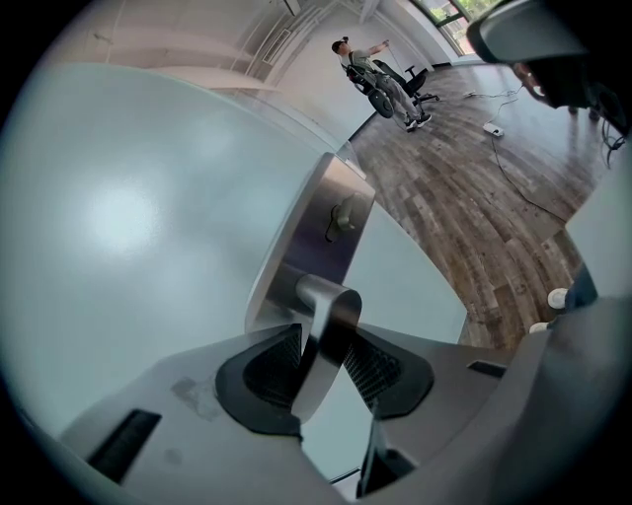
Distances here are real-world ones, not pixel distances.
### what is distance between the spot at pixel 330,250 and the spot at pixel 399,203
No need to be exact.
~1.63 m

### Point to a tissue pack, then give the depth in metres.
no tissue pack visible

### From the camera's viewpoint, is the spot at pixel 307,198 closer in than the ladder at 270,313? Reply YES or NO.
no ladder visible

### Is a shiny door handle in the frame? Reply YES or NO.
YES

